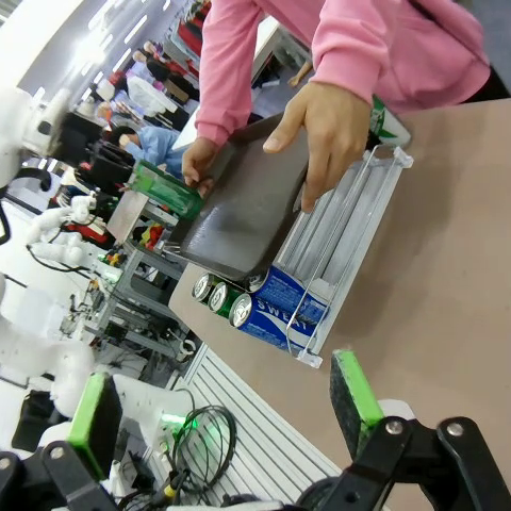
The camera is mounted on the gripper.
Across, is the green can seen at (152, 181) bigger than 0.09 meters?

no

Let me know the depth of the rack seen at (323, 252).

0.682 meters

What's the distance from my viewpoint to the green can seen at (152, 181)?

0.615 meters

